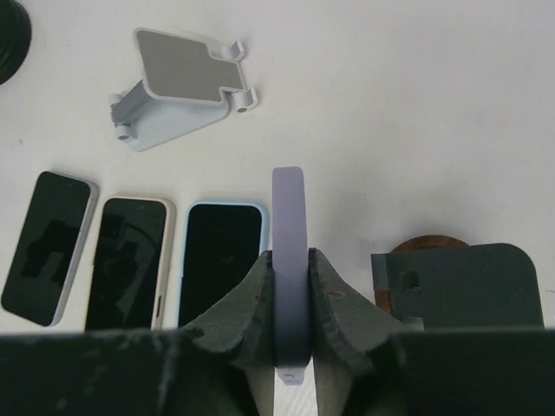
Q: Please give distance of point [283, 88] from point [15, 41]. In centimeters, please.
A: 30.7 centimeters.
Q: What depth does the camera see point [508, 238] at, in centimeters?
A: 28.2 centimeters.
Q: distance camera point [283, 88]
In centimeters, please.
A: 34.9 centimeters.
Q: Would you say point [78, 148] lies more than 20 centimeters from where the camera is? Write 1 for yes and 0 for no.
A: 1
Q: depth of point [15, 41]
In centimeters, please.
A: 41.9 centimeters.
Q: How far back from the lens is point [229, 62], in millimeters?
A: 351 millimeters.
